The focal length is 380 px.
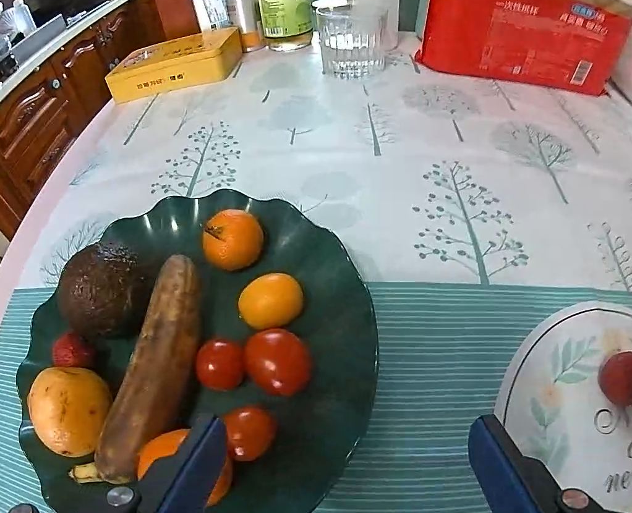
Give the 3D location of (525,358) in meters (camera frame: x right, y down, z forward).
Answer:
(0.127, 0.058, 0.200)

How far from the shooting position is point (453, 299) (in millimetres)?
229

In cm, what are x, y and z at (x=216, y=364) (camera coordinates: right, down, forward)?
(-5.2, 5.4, 18.7)

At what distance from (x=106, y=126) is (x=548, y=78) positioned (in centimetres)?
58.3

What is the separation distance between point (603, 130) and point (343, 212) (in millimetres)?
361

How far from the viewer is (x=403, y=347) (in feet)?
0.699

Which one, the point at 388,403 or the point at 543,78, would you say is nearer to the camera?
the point at 388,403

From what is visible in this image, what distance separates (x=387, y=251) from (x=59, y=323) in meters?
0.241

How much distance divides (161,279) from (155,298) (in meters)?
0.014

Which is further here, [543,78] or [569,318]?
[543,78]

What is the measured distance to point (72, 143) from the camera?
4.090 feet

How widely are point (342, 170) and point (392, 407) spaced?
0.644ft

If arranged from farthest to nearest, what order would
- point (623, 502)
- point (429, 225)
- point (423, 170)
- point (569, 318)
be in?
point (423, 170) → point (429, 225) → point (569, 318) → point (623, 502)

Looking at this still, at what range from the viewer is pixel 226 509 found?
153mm

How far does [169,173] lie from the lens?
339 mm

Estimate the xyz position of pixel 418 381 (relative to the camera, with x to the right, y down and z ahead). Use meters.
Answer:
(0.057, 0.069, 0.199)

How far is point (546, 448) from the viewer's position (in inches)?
6.45

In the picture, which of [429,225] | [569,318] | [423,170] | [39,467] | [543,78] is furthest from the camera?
[543,78]

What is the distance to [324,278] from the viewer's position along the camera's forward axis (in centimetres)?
22.7

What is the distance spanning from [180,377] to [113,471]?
0.212 ft

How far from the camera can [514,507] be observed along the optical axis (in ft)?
0.216

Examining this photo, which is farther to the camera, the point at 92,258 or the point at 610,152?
the point at 610,152

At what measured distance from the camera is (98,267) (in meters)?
0.194
